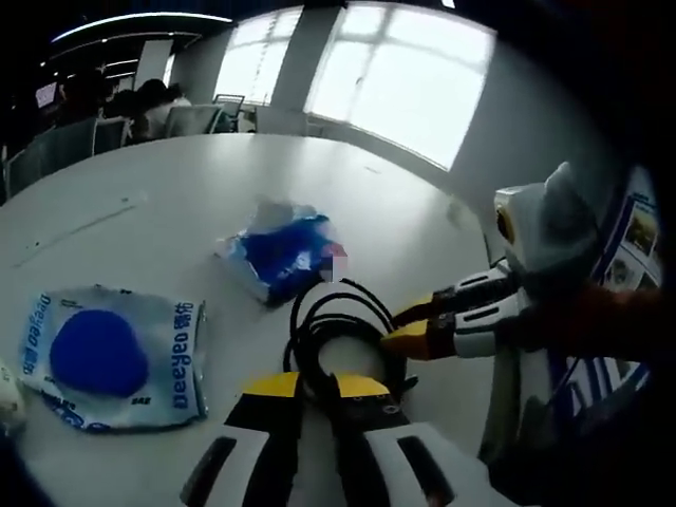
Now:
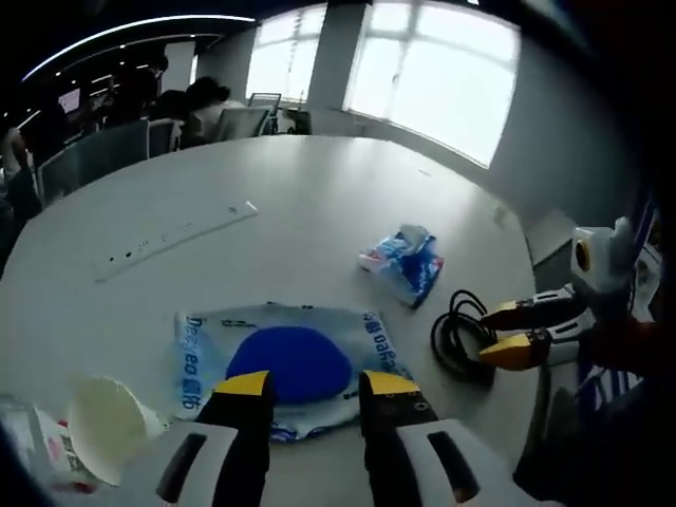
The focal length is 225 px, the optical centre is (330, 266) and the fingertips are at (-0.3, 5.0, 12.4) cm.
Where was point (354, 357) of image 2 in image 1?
[152, 356]
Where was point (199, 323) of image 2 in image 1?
[48, 301]
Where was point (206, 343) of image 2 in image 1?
[49, 320]
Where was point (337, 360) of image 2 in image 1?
[133, 356]
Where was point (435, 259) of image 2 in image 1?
[328, 246]
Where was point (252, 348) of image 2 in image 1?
[71, 329]
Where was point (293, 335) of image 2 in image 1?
[102, 320]
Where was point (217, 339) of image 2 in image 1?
[56, 318]
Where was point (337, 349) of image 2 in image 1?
[136, 342]
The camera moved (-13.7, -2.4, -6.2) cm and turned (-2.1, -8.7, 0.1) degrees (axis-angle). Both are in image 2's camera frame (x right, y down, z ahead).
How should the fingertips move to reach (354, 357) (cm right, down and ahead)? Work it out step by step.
In image 1: (152, 356)
Lens distortion: too large to triangulate
Depth by eye ~ 20.3 cm
Right of the camera ~ 2.3 cm
Down from the camera ~ 8.7 cm
From the fingertips = (right, down, depth) - fingertips = (2.3, 8.7, 20.3) - (-0.3, 5.0, 12.4) = (2.6, 3.7, 7.9) cm
Between the fingers? no
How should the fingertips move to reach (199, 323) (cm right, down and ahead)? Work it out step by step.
In image 1: (48, 301)
Lens distortion: too large to triangulate
Depth by eye ~ 18.8 cm
Right of the camera ~ -12.9 cm
Down from the camera ~ 5.6 cm
From the fingertips = (right, down, depth) - fingertips = (-12.9, 5.6, 18.8) - (-0.3, 5.0, 12.4) = (-12.6, 0.6, 6.4) cm
Between the fingers? no
